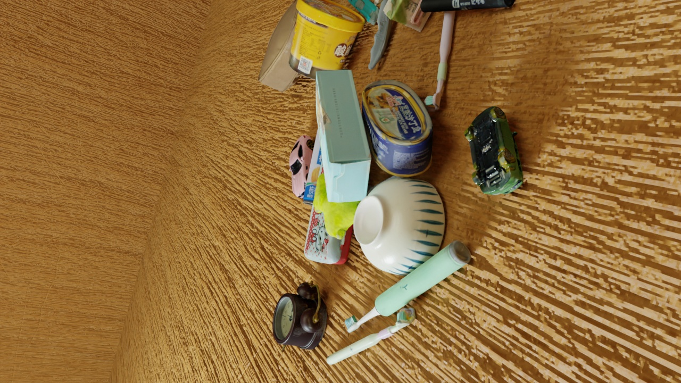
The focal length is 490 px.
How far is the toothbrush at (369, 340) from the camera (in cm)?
60.7
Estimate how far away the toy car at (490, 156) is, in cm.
47.2
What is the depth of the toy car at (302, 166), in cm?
89.5
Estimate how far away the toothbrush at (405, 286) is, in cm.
56.2
